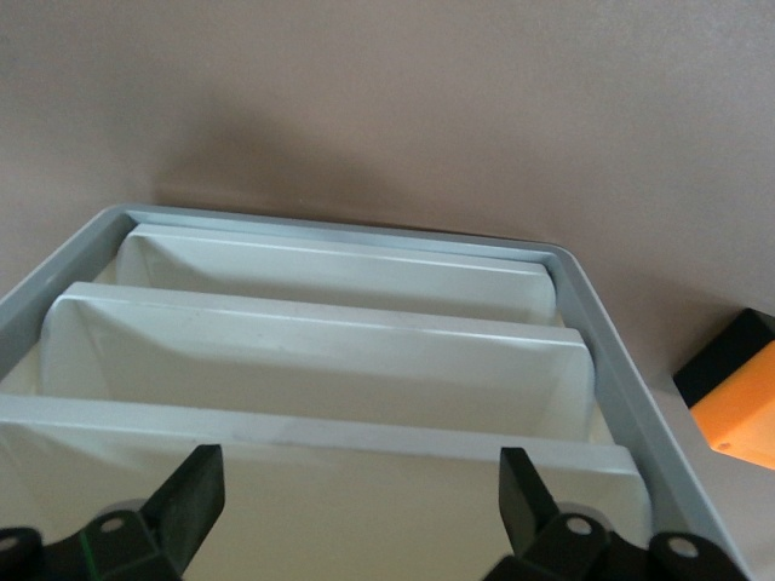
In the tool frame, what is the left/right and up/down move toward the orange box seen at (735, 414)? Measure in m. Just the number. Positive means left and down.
-0.227, 0.024
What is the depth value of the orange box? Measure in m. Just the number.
0.293
